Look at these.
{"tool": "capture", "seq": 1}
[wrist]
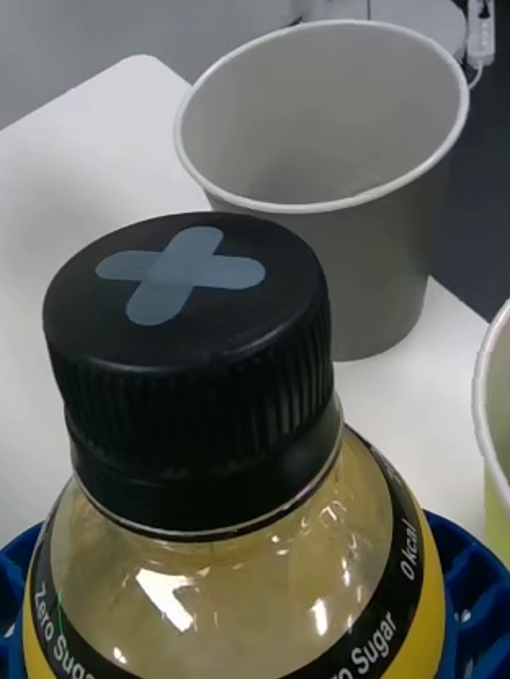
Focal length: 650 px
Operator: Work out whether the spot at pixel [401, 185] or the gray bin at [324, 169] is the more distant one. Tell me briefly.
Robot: I think the gray bin at [324, 169].
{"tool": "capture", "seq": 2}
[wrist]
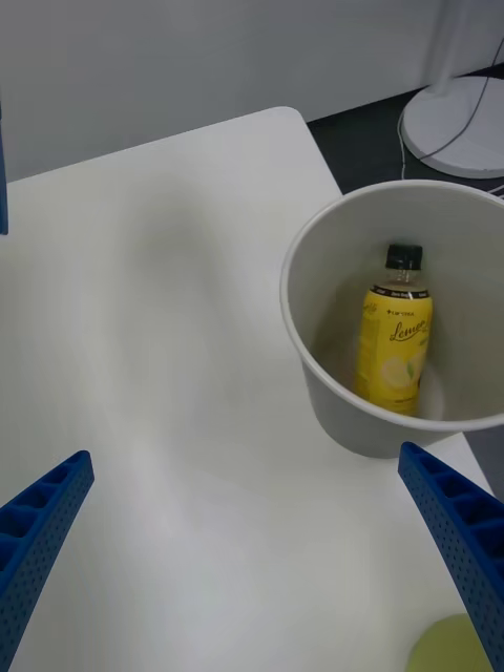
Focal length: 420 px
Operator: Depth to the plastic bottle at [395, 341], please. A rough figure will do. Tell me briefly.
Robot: About 378 millimetres.
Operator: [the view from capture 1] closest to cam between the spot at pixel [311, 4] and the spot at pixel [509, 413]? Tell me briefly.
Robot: The spot at pixel [509, 413] sits closer.
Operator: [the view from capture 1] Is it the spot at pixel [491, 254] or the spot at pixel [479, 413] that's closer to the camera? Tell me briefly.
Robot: The spot at pixel [479, 413].
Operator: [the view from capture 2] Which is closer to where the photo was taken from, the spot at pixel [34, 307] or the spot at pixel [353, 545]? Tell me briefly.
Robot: The nearer one is the spot at pixel [353, 545].
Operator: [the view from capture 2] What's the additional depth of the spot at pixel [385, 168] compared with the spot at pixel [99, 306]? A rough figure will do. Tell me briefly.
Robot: Approximately 1086 millimetres.
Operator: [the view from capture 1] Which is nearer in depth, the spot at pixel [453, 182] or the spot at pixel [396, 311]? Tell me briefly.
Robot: That would be the spot at pixel [396, 311].
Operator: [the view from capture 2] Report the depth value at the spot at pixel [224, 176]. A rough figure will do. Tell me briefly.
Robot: Looks like 699 millimetres.
